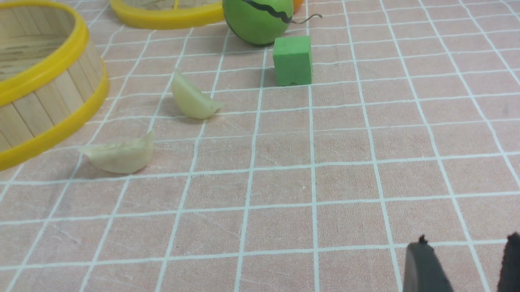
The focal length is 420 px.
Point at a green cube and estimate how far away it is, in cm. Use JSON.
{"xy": [292, 53], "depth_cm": 39.6}
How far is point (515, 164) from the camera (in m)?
0.318
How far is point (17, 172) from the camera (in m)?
0.353
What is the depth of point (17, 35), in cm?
47.8
